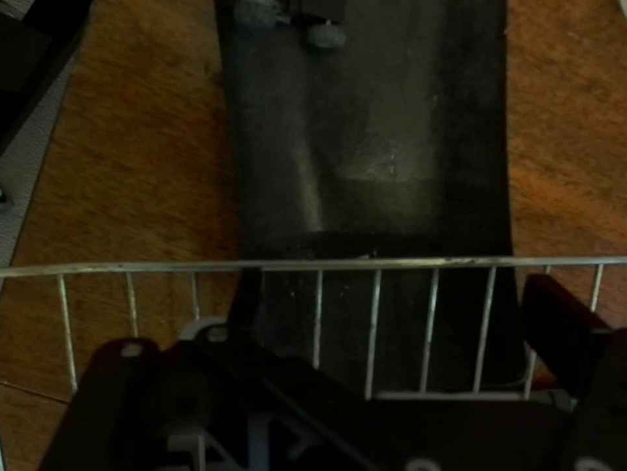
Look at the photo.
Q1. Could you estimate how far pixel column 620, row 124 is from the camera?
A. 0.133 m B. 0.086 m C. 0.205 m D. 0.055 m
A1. C

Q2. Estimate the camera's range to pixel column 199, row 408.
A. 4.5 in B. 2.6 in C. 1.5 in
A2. A

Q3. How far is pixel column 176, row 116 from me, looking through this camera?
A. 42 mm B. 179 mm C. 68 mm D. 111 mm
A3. B

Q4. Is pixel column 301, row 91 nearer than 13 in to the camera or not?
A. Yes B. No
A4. A

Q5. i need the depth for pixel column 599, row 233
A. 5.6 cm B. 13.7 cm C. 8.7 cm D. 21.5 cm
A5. D

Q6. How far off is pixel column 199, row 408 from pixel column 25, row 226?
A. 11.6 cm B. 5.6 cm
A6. A

